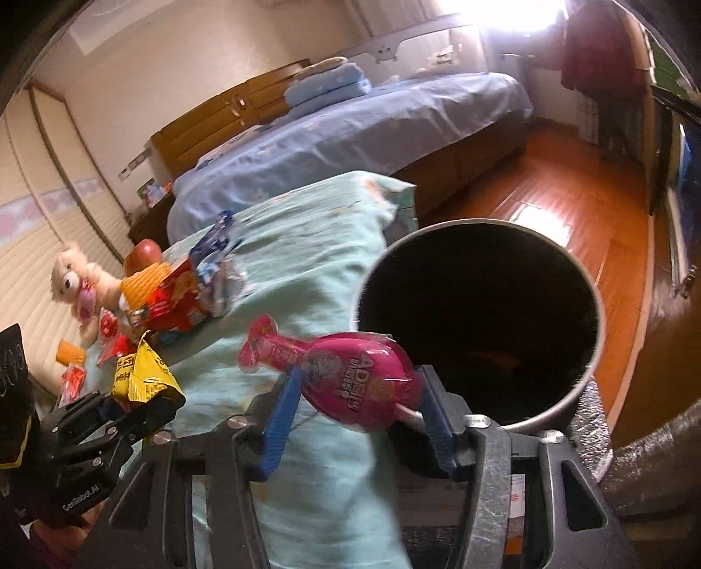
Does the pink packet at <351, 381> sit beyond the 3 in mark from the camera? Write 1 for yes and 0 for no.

1

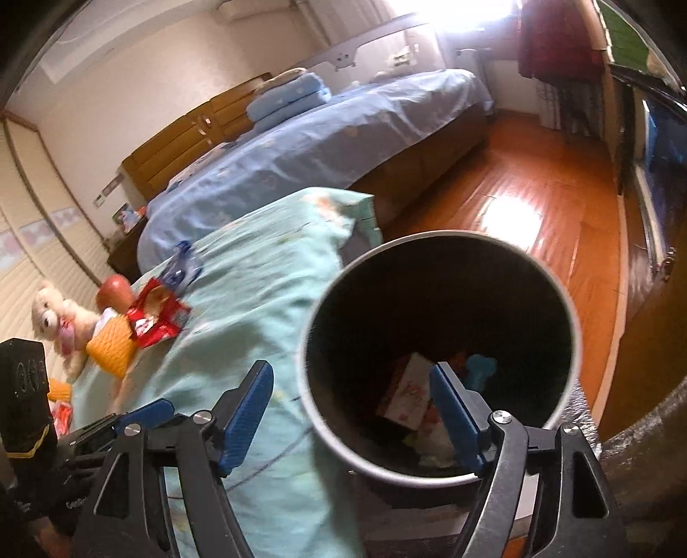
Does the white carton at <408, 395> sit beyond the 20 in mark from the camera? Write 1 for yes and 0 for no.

0

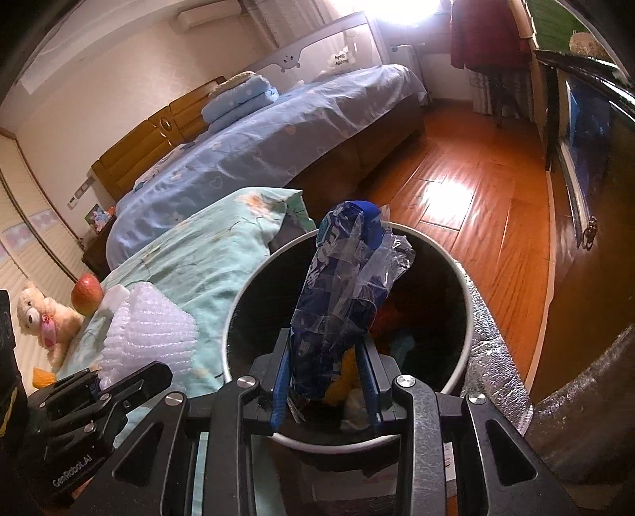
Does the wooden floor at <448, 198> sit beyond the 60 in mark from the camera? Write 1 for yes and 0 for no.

0

